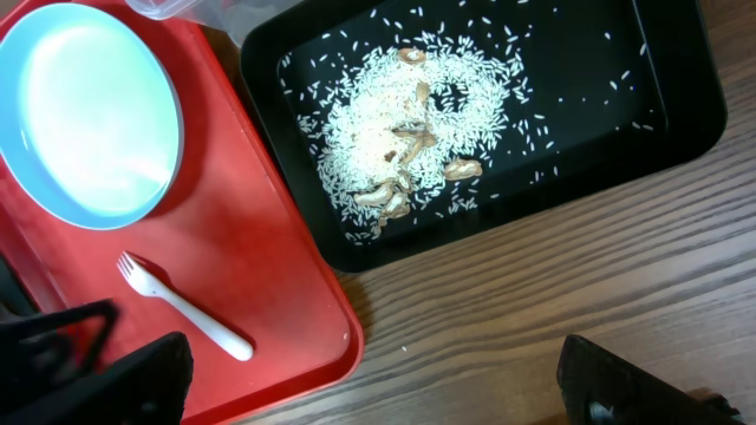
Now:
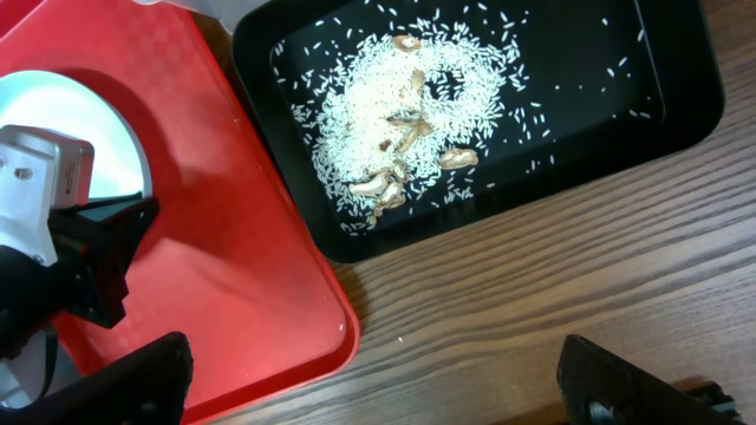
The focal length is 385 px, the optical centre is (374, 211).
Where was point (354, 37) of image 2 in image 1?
[360, 49]
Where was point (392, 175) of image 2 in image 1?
[397, 185]
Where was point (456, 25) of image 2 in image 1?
[461, 38]
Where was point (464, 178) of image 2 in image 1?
[468, 189]
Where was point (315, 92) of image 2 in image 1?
[322, 103]
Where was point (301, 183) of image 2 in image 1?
[306, 192]
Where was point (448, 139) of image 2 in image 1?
[452, 151]
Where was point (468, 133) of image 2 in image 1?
[472, 145]
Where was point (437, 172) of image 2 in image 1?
[442, 183]
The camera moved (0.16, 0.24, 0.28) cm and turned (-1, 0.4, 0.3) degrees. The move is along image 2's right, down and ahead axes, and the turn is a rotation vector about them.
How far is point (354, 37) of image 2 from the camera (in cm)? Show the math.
Same point in image 1: (360, 49)
Lens distortion: small
Corrected for the turn = (360, 49) rotated by (1, -0.4, -0.3) degrees = (356, 41)
Parallax in y = 41 - 37 = 4 px, too small to triangulate
Depth ≈ 28.2 cm
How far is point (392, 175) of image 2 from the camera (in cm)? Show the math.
Same point in image 1: (397, 185)
Lens distortion: small
Corrected for the turn = (397, 185) rotated by (1, -0.4, -0.3) degrees = (394, 178)
Parallax in y = 178 - 175 = 3 px, too small to triangulate
Depth ≈ 30.0 cm
